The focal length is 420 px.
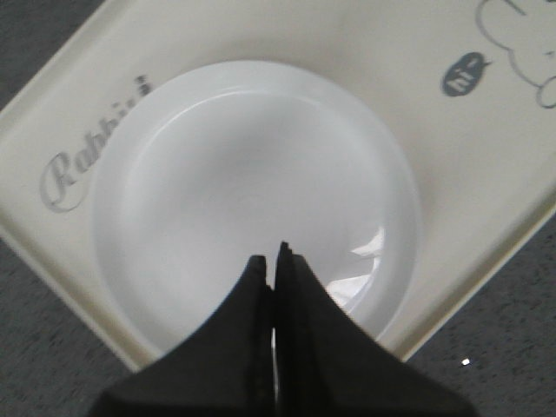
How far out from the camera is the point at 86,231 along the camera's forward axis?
25.7 centimetres

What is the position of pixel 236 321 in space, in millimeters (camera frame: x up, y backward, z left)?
(-26, -83, 8)

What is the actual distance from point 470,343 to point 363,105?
0.146 metres

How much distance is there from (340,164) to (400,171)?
34mm

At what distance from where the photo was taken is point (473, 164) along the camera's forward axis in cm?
24.5

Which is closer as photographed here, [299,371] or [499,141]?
[299,371]

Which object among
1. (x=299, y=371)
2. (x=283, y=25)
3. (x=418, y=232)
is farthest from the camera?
(x=283, y=25)

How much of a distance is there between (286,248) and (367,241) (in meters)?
0.126

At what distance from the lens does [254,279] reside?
10.6cm

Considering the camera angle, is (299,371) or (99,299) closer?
(299,371)

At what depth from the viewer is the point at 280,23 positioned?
25.6 cm

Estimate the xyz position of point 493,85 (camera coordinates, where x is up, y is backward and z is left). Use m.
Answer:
(0.060, -0.247, -0.123)

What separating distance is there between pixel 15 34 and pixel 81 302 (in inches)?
6.73

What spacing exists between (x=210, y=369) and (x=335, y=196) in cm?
18.8

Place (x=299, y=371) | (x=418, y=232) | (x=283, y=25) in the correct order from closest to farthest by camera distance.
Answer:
(x=299, y=371) → (x=418, y=232) → (x=283, y=25)

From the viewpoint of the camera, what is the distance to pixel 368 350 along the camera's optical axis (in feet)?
0.239

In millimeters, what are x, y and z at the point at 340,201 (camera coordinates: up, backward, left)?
(-7, -245, -35)

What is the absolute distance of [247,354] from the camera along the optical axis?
0.070 m

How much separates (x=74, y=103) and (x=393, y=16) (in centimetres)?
19.8

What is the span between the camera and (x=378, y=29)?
253mm

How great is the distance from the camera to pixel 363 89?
9.88 inches

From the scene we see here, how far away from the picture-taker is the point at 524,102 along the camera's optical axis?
0.806 ft

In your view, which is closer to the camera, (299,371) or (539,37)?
(299,371)
